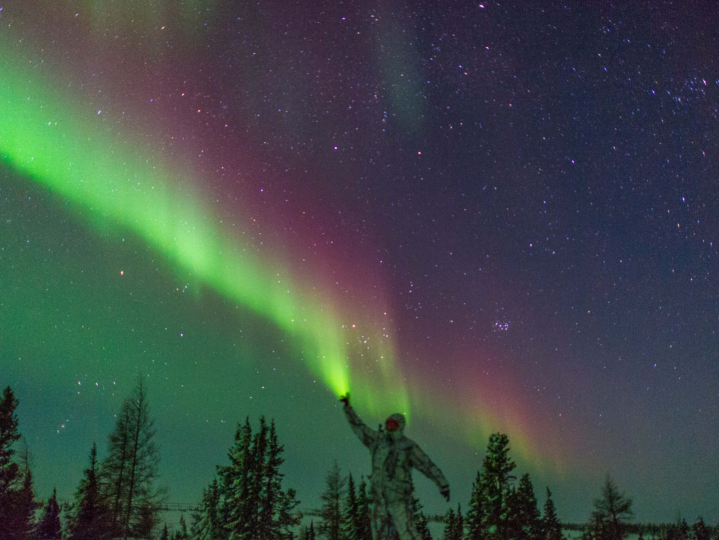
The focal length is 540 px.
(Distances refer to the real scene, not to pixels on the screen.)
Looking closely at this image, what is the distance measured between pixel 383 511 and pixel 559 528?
53.5m

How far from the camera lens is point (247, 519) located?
37637 mm

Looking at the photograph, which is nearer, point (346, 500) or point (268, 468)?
point (268, 468)

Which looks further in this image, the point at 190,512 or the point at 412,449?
the point at 190,512

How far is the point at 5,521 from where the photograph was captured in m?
33.0

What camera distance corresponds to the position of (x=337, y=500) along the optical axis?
5603 centimetres

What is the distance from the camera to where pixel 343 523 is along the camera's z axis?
50643 mm

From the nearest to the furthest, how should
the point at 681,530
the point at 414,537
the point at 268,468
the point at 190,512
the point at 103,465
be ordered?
1. the point at 414,537
2. the point at 103,465
3. the point at 268,468
4. the point at 681,530
5. the point at 190,512

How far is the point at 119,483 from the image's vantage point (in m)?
32.5

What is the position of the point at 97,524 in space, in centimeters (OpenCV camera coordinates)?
(-1599, 1560, 3299)

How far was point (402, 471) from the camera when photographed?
27.1ft

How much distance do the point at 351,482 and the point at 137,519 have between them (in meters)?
22.6

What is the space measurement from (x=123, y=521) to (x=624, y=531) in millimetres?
37138

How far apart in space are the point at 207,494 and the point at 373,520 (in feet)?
140

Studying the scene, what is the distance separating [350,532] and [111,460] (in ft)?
78.6

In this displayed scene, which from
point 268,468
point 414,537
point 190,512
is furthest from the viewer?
point 190,512

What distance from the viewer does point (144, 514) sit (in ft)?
106

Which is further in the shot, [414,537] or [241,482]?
[241,482]

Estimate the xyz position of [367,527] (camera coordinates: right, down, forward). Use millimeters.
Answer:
(662, 21375, 44130)

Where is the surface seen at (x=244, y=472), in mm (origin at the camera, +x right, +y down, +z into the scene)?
(-8168, 14524, 38309)

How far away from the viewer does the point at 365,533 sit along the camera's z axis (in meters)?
45.4

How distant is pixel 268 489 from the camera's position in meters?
39.2

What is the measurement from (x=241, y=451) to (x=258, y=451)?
135cm
